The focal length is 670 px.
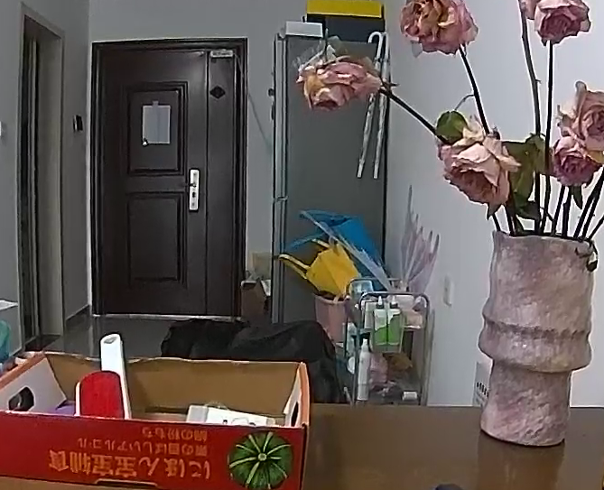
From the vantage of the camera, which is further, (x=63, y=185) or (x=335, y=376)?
(x=63, y=185)

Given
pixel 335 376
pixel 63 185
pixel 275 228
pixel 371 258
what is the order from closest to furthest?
pixel 335 376
pixel 371 258
pixel 275 228
pixel 63 185

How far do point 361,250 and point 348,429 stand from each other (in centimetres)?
201.2

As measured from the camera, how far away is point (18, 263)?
3583mm

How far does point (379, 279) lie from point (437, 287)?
16.62 inches

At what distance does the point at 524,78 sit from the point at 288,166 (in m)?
1.905

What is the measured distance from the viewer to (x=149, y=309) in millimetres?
4984

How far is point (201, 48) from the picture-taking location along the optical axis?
486.9cm

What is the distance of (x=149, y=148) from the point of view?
4.896m

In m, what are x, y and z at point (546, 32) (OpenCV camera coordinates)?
(0.226, -0.197, 0.565)

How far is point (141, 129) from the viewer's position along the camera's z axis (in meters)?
4.883

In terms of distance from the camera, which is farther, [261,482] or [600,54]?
[600,54]

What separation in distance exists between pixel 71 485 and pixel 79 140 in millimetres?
4470

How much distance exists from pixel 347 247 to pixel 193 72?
2691mm

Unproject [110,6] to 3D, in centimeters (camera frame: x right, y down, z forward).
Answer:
(-139.4, -185.3, 476.8)

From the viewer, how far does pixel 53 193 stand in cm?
414.5

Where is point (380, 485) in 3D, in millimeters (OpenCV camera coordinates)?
(79, 227, 611)

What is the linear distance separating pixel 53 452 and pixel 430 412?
479 millimetres

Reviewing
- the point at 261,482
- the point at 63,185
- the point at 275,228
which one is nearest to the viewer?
the point at 261,482

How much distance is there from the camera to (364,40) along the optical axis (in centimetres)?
329.4

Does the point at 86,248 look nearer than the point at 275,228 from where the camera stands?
No

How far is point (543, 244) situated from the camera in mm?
697

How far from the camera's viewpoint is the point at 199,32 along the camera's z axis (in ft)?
15.888
